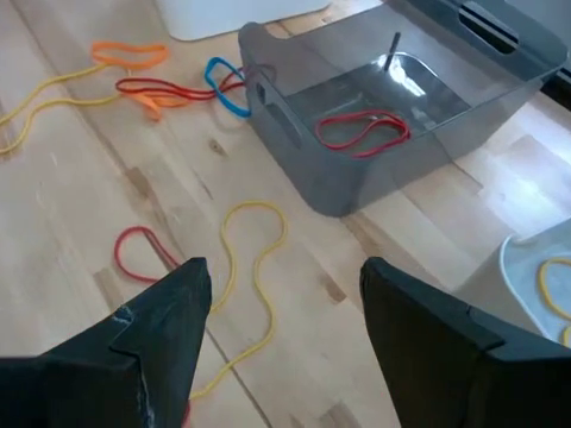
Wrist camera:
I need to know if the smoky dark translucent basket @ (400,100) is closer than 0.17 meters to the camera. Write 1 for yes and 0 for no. 0
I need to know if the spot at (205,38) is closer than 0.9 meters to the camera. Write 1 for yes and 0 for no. 1
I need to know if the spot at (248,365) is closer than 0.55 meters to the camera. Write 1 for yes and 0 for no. 1
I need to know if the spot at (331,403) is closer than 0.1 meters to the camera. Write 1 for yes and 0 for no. 0
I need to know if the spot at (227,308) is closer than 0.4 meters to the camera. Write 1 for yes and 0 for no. 1
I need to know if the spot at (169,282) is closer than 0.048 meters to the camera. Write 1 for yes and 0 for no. 0
